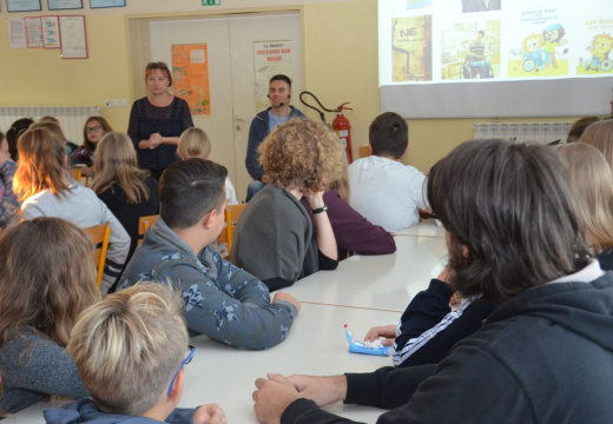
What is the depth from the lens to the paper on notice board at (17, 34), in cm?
750.4
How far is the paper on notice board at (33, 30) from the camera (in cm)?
742.6
